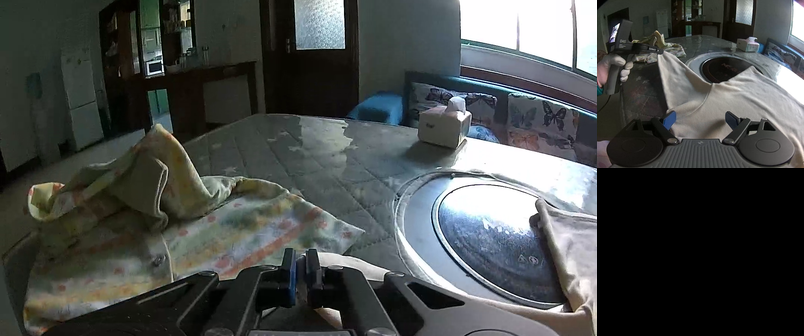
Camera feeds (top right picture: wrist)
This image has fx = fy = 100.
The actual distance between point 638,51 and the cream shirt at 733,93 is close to 242 mm.
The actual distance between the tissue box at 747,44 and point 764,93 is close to 343 mm.
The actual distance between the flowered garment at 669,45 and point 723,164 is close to 525 mm.
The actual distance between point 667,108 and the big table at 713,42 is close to 529 mm.
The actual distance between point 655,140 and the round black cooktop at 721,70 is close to 290 mm.
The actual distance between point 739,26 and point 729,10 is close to 576 mm.
